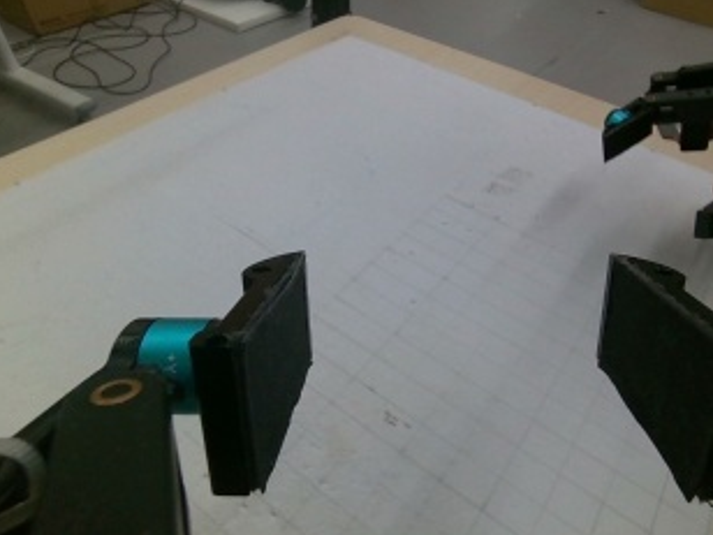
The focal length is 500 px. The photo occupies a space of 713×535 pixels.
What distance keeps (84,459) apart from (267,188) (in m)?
0.361

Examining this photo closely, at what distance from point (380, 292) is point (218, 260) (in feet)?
0.369

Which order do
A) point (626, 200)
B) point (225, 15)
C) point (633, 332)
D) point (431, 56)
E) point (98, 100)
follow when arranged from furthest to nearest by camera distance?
1. point (225, 15)
2. point (98, 100)
3. point (431, 56)
4. point (626, 200)
5. point (633, 332)

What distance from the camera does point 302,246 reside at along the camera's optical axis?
36.2 centimetres

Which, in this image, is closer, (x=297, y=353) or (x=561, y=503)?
(x=297, y=353)

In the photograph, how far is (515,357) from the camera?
0.299 metres

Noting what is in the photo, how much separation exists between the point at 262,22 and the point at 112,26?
59.7 centimetres

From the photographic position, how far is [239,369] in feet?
0.234

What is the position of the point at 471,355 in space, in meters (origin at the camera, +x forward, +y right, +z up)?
(0.301, 0.070, -0.053)

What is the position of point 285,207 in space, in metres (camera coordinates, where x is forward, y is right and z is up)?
(0.392, -0.053, 0.046)

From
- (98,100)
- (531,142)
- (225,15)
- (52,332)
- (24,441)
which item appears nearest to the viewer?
(24,441)

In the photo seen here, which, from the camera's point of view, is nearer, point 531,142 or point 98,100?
point 531,142

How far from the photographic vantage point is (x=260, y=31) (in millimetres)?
2158

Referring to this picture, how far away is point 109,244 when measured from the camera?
362mm

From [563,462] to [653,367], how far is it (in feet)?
0.664

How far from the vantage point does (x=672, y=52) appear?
7.023ft

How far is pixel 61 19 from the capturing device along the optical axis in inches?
82.33

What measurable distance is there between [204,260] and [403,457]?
0.616 ft

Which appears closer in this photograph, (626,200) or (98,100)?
(626,200)

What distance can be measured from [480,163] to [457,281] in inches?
5.78

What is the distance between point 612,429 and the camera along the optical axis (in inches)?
10.50

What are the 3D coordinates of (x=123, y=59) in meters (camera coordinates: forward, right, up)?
(1.952, -0.859, 0.777)

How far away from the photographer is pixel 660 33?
2273mm
